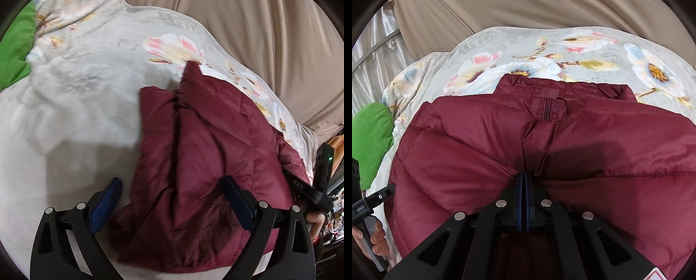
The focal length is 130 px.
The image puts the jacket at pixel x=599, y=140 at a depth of 10.0 cm.
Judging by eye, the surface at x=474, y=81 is 29.1 cm from the camera.
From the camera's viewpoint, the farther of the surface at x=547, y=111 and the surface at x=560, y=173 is the surface at x=547, y=111.
